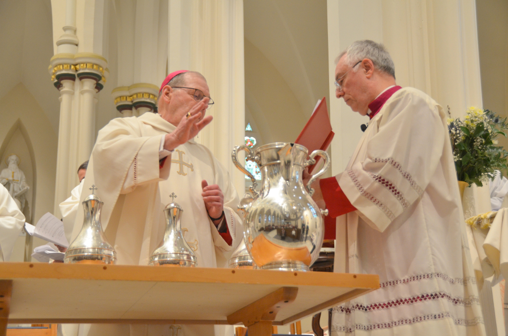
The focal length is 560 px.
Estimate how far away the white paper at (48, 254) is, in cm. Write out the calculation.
Endpoints: (32, 253), (64, 253)
True span ≈ 27.5 cm
Span in pixels = 64 − 32 = 32 px
Depth = focal length × true span / span in pixels = 560 × 27.5 / 32 = 481.2 cm
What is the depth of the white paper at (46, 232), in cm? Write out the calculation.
Endpoints: (24, 226), (68, 242)
True span ≈ 39.5 cm
Span in pixels = √((68 − 24)² + (242 − 226)²) = 47 px
Depth = focal length × true span / span in pixels = 560 × 39.5 / 47 = 470.6 cm
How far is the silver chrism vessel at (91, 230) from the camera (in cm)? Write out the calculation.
Endpoints: (93, 184), (91, 263)
True span ≈ 29.8 cm
Span in pixels = √((93 − 91)² + (263 − 184)²) = 79 px
Depth = focal length × true span / span in pixels = 560 × 29.8 / 79 = 211.2 cm
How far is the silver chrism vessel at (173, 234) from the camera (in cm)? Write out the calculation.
Endpoints: (173, 192), (171, 265)
True span ≈ 28.9 cm
Span in pixels = √((173 − 171)² + (265 − 192)²) = 73 px
Depth = focal length × true span / span in pixels = 560 × 28.9 / 73 = 221.7 cm
